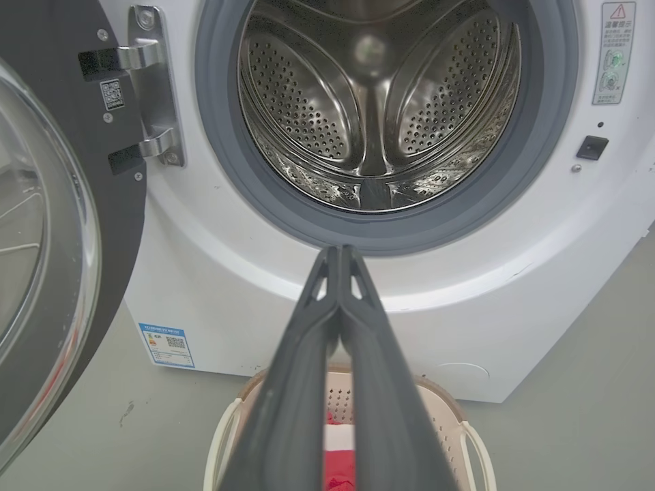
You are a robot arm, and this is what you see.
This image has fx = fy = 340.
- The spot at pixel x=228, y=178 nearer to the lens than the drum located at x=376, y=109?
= Yes
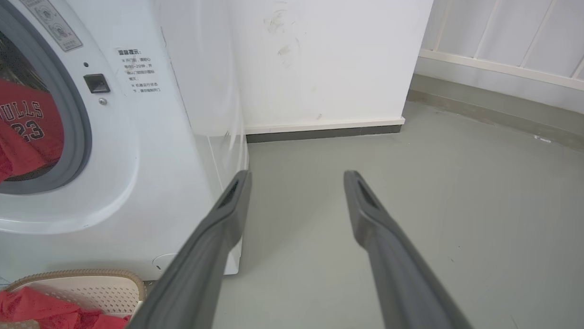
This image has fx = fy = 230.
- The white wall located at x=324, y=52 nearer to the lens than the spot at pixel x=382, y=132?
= Yes
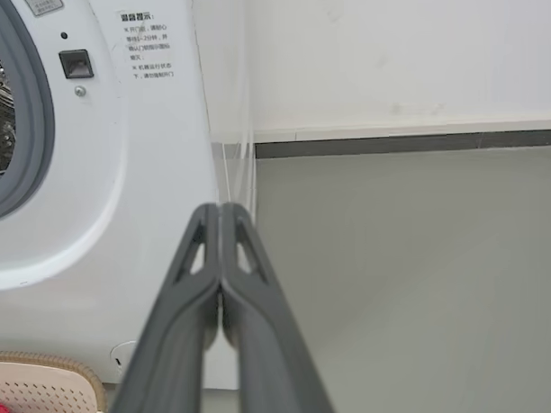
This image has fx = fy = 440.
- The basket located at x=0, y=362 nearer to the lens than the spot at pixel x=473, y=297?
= Yes
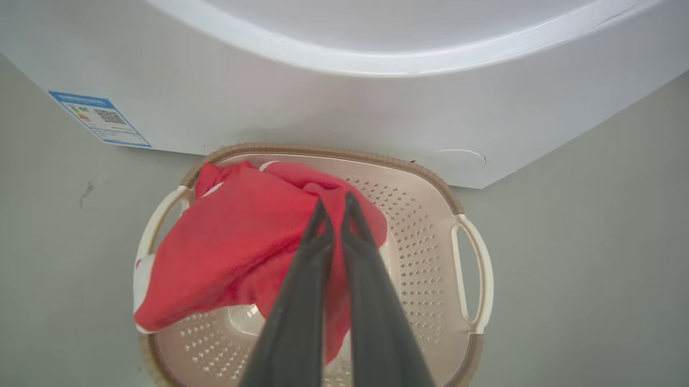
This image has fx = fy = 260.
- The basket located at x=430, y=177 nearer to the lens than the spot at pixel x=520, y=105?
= No
